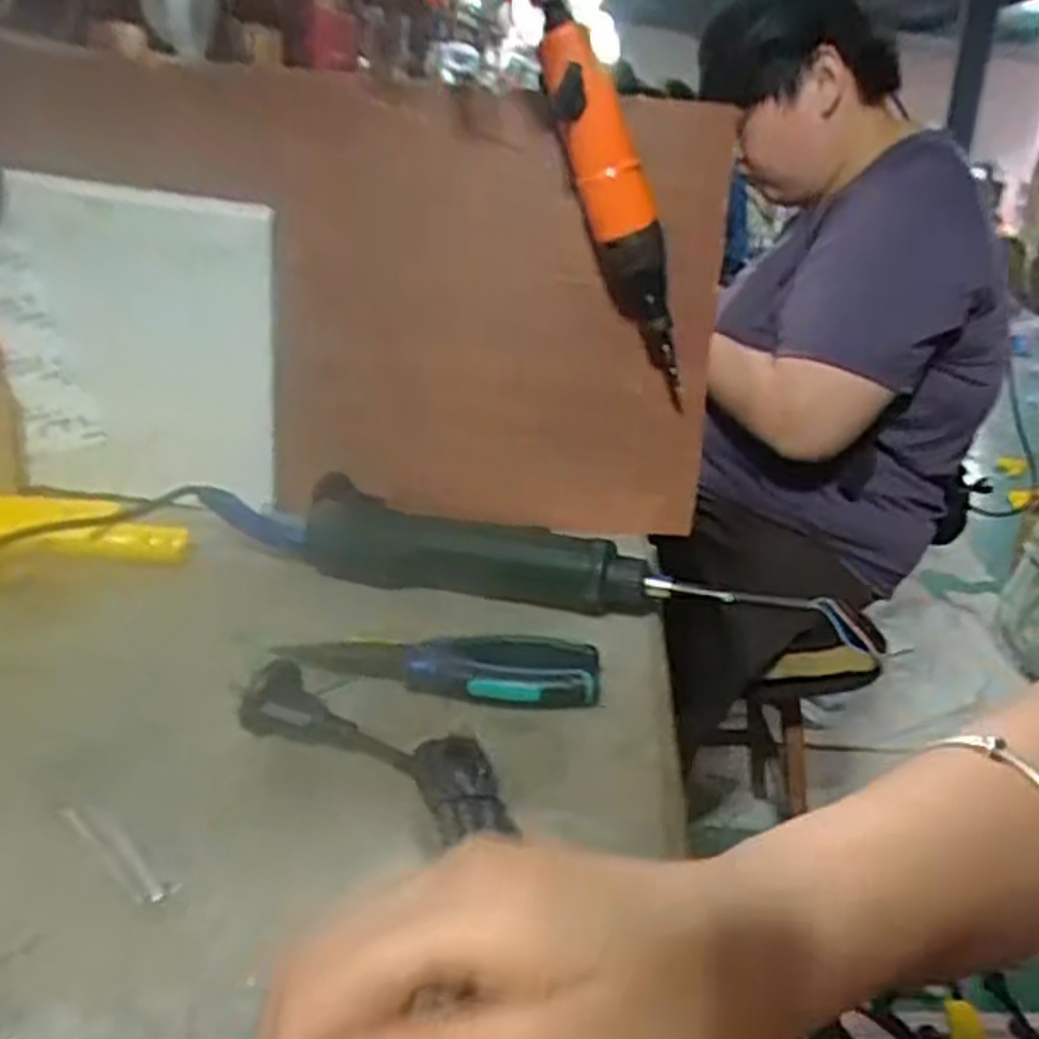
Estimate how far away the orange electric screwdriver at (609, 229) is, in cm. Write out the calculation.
Opposite edges: (550, 0), (681, 407)
Actual size across the line of sight ≈ 25.5 cm
Size in the image = √((681 - 550)² + (407 - 0)²) = 428 px
Focal length ≈ 990 px
Distance from the camera = focal length × actual size / size in the image = 990 × 25.5 / 428 = 59.0 cm
